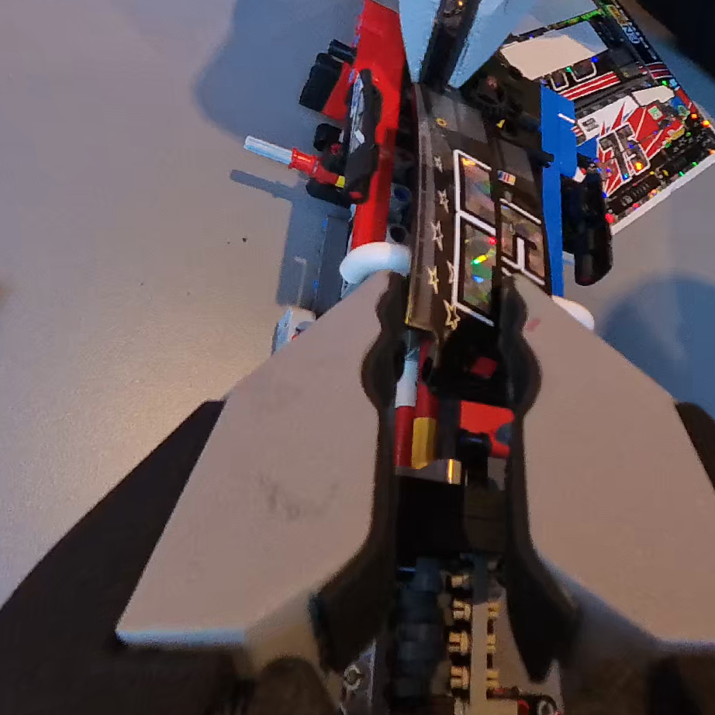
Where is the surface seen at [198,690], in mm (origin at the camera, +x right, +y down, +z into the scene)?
(-14, 31, 63)

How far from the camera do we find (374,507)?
0.08 m

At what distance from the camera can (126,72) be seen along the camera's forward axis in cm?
22.2

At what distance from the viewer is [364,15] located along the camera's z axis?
0.679 ft

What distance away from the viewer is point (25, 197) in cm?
19.7

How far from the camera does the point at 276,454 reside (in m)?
0.09

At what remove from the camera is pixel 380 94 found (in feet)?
0.61

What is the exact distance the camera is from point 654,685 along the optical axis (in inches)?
2.36

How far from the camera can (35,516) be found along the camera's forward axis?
0.17 metres

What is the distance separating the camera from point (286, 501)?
8.1cm
